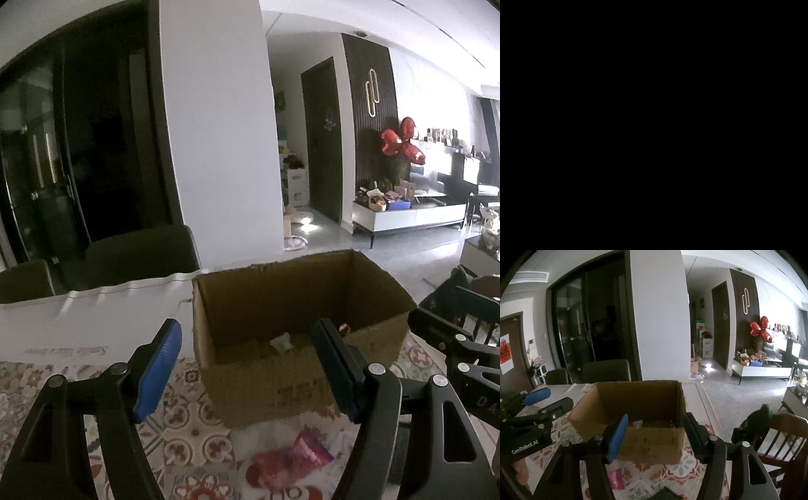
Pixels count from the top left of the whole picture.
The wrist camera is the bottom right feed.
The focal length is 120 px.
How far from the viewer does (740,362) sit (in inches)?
67.37

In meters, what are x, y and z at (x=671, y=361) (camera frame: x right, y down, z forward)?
(0.176, -0.242, 1.350)

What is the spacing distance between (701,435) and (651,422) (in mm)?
282

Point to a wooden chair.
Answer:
(779, 434)

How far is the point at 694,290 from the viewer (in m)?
2.89

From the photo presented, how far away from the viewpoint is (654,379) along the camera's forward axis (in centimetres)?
146.9

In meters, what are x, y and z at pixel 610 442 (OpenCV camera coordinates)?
(-0.033, 0.043, 0.073)

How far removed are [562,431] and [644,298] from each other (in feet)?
4.31

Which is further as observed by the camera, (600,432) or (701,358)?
(701,358)

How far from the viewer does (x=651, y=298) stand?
102.8 cm

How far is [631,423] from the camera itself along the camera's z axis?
35.1cm

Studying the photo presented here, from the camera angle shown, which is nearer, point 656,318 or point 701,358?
point 656,318

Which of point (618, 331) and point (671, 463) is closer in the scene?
point (671, 463)

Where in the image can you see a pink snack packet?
(615,479)

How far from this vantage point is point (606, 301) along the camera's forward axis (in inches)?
46.93

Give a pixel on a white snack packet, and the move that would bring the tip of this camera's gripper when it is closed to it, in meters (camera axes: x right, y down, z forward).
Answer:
[637,424], offset (-0.055, 0.089, 0.208)

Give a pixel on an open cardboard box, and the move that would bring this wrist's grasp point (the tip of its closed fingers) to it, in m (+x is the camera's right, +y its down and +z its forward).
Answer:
[654, 444], offset (-0.004, 0.067, 0.049)

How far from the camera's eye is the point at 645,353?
1326 mm

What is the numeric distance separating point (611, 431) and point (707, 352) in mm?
3534

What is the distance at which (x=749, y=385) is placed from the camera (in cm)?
176.8

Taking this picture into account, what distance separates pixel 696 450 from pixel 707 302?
4.02 m
